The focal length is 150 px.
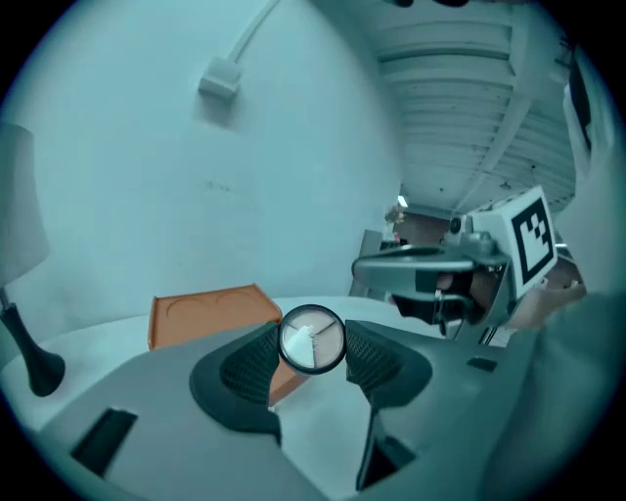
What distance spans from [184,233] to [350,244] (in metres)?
0.818

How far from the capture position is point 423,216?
434.3 cm

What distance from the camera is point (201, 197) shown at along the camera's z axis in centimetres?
28.0

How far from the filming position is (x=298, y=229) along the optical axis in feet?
1.777

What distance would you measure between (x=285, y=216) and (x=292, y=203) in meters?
0.055

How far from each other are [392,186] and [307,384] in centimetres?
166.2

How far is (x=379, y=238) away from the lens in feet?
3.100

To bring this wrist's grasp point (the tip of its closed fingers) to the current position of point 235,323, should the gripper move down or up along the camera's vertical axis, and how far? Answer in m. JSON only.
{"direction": "down", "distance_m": 0.080}

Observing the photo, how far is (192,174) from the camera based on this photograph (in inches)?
9.79

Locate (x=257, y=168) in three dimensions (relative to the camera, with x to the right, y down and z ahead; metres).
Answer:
(-0.148, -0.225, 0.360)

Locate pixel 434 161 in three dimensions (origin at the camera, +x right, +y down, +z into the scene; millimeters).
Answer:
(2139, -1559, 1903)

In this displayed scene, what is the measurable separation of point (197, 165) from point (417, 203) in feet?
18.833

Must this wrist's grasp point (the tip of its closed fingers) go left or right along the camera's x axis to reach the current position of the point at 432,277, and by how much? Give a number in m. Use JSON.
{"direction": "right", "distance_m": 0.089}

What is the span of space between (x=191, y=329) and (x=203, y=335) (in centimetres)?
2.7

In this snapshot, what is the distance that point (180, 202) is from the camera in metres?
0.248

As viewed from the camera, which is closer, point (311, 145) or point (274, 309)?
point (274, 309)

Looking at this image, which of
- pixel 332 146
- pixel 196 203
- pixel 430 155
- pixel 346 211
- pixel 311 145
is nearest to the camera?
pixel 196 203

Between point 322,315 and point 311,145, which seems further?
point 311,145

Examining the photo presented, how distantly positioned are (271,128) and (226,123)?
0.432 ft

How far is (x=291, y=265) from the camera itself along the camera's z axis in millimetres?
566

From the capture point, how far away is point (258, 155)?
348 millimetres

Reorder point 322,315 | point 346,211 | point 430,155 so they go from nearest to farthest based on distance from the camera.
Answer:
point 322,315
point 346,211
point 430,155

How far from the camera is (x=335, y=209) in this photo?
27.08 inches

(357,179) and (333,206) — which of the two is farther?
(357,179)

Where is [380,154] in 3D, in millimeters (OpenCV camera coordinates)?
(515, -728, 932)

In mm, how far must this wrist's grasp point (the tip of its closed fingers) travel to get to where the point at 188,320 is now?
258

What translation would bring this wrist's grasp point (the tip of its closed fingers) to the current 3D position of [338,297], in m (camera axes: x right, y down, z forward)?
(0.096, 0.128, 0.442)
